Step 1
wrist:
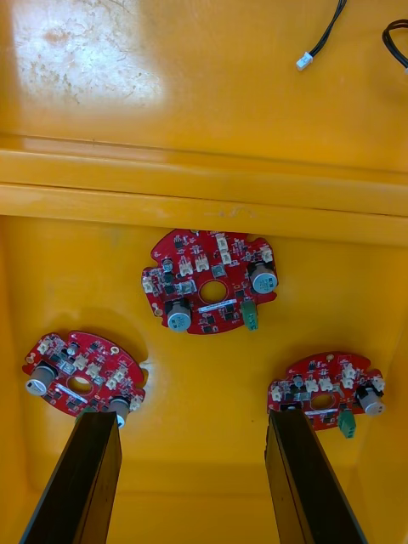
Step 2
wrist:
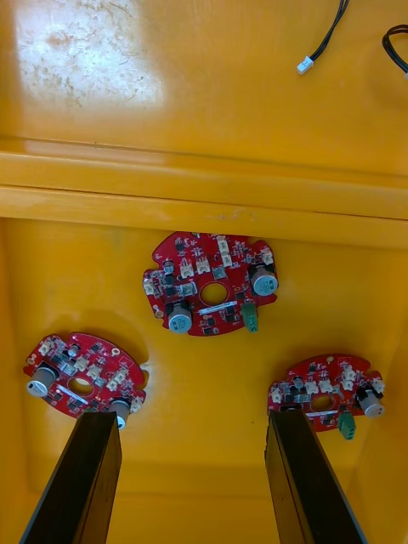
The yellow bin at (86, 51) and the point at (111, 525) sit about 37.1 centimeters from each other.
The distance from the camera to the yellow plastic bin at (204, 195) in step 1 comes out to 15.8 centimeters.
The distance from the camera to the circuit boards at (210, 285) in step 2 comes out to 23.8 centimeters.
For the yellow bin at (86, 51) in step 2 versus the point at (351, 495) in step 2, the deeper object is the point at (351, 495) in step 2.
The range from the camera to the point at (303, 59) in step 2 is 19.8 centimeters.
